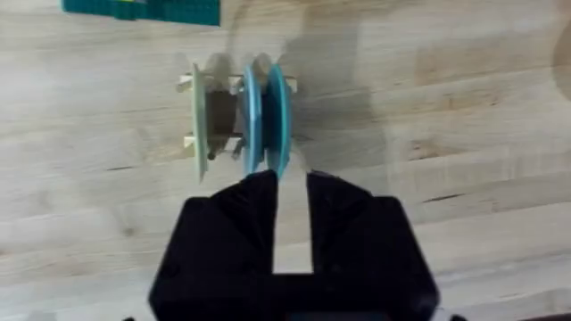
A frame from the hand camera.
- From the camera, how far is the turquoise plate located at [280, 116], in mm?
- 265 mm, roughly.
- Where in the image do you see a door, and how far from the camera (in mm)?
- I'd need a view that shows the door, and this one doesn't.
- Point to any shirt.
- I don't see the shirt anywhere in the frame.
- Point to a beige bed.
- The camera can't see the beige bed from here.
